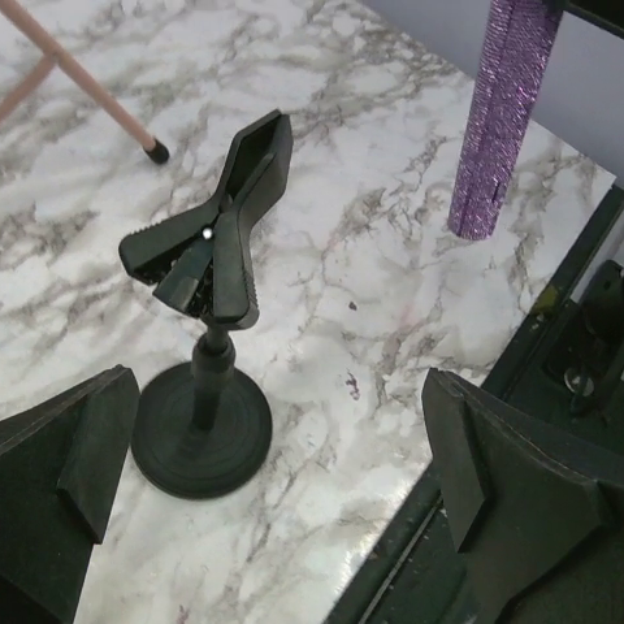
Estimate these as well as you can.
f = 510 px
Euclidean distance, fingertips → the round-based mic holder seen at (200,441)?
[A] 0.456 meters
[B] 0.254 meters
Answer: B
